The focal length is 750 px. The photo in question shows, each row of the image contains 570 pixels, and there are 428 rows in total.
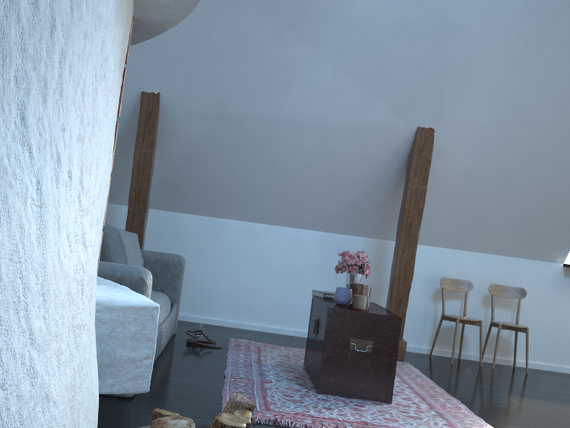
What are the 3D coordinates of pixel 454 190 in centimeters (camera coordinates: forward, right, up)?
(643, 142, 20)

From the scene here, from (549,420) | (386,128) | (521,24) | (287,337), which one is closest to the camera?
(549,420)

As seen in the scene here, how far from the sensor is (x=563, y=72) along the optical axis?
18.7 feet

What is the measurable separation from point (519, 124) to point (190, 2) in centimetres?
471

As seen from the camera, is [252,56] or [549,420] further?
[252,56]

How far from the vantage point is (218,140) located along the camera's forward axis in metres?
6.20

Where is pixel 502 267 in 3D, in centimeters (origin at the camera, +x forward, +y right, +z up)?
(686, 193, -47)

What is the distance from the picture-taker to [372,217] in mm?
6647

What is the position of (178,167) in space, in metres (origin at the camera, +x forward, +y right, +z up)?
(6.38, -0.91, 0.40)

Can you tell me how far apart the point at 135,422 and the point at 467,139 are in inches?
155

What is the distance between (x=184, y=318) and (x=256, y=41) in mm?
2555

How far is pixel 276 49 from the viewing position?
223 inches

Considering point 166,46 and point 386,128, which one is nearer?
point 166,46

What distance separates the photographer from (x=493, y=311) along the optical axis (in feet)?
21.9

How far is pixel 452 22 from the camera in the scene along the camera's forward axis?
5.49 meters

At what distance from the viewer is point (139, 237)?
6.08 metres

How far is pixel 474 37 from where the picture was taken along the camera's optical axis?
5557mm

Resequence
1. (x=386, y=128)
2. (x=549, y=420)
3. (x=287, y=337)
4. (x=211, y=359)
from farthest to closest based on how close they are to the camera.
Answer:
(x=287, y=337) → (x=386, y=128) → (x=211, y=359) → (x=549, y=420)

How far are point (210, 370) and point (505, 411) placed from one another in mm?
1771

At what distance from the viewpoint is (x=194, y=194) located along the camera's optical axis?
259 inches

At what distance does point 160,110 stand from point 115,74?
4.63m

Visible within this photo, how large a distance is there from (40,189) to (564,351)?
6.58 meters

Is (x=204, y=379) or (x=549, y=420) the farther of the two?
(x=549, y=420)
